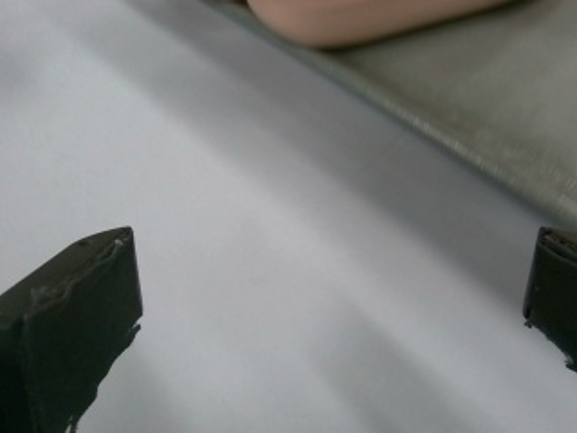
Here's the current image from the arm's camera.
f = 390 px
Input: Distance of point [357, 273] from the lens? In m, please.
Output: Somewhere near 0.164 m.
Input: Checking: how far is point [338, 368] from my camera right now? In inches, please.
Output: The camera is 5.7 in from point [338, 368].
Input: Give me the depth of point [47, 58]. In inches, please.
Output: Maybe 11.0 in.
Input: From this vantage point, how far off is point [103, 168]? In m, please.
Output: That's 0.213 m.
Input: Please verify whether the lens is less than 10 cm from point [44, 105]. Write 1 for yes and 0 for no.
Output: 0
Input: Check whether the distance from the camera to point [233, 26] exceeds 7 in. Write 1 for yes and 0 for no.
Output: 1
